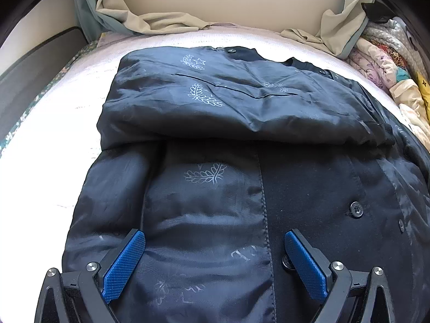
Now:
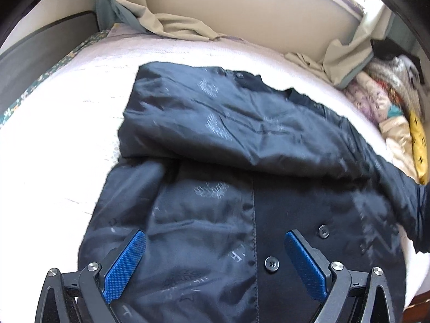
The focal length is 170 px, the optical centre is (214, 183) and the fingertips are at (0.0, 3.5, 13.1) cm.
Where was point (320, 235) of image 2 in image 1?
[352, 215]
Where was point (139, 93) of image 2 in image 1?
[117, 81]
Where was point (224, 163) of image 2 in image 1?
[217, 137]
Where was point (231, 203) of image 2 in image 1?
[231, 188]
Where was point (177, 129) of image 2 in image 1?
[154, 105]
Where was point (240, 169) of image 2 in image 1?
[238, 142]
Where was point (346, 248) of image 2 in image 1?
[384, 226]
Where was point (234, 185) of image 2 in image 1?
[234, 164]
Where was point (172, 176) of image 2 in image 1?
[158, 163]
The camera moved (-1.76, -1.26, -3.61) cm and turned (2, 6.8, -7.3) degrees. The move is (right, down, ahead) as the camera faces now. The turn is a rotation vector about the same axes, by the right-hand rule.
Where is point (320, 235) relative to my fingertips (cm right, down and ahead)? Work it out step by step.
Same point in image 1: (352, 215)
Lens distortion: too large to triangulate
Depth ~ 15.0 cm
Right of the camera ~ 11.4 cm
Down from the camera ~ 5.6 cm
Offset = (right, down, depth) - fingertips = (11.4, 5.6, 15.0) - (0.0, 3.5, 13.1) = (11.4, 2.1, 1.9) cm
Between the fingers? no
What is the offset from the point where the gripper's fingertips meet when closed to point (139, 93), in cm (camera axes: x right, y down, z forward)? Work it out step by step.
Same point in image 1: (117, 81)
Lens distortion: too large to triangulate
Depth ~ 16.4 cm
Right of the camera ~ -8.7 cm
Down from the camera ~ -10.5 cm
Offset = (right, down, depth) - fingertips = (-8.7, -10.5, 16.4) - (0.0, 3.5, 13.1) = (-8.7, -14.0, 3.3) cm
Between the fingers? no
